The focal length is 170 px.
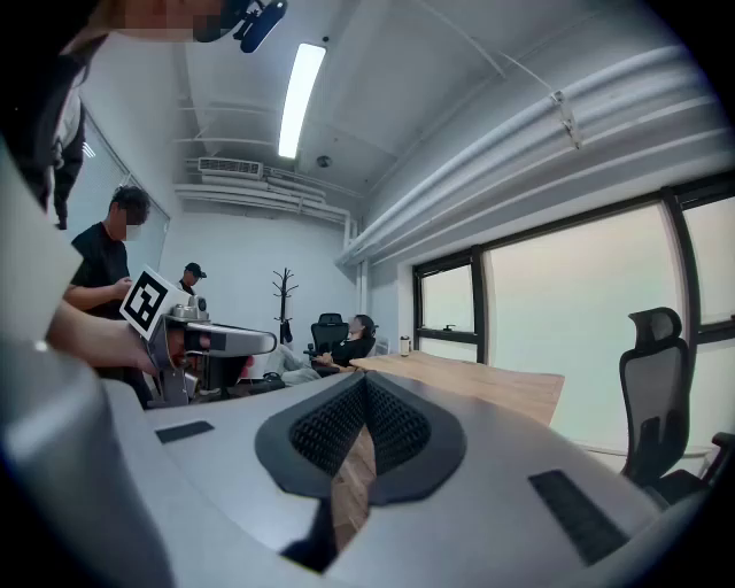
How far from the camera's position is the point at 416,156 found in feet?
5.46

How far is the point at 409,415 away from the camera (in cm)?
6.6

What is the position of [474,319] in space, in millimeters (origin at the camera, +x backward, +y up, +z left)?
(-1444, -276, -966)

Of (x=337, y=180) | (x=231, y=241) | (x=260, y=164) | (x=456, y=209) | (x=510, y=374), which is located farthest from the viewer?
(x=337, y=180)

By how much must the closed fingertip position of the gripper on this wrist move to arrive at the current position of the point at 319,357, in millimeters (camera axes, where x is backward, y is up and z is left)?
(-1541, -630, 494)

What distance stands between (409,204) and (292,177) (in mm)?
2062

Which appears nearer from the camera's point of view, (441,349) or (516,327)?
(516,327)

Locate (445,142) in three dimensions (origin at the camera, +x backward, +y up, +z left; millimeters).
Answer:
(-1291, 1404, -720)

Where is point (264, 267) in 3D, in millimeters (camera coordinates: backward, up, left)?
(-2245, 325, 1491)

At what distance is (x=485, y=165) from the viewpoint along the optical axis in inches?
29.43

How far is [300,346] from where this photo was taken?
2.30 metres

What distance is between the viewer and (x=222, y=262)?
1.98 meters

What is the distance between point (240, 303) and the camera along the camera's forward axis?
6.666 ft

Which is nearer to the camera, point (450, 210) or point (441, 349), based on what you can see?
point (450, 210)

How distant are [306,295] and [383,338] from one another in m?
1.26

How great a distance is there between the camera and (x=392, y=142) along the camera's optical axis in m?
1.77

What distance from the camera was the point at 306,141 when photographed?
5.637 feet

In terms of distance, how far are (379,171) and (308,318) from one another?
2424 millimetres

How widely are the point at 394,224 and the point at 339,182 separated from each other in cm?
165.1

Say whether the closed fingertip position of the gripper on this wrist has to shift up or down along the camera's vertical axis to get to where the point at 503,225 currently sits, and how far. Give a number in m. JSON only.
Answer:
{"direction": "up", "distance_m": 0.509}

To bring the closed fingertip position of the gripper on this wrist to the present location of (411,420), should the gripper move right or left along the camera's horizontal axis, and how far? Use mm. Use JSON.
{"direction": "right", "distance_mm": 25}

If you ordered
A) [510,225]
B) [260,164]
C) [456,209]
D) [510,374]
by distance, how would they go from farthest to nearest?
[260,164] > [456,209] > [510,225] > [510,374]

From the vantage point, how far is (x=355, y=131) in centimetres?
161.6

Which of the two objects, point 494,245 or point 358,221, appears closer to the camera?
point 494,245

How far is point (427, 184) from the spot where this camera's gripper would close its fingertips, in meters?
1.23

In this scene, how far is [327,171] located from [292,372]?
8.785 ft

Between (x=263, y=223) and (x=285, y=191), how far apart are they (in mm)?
587
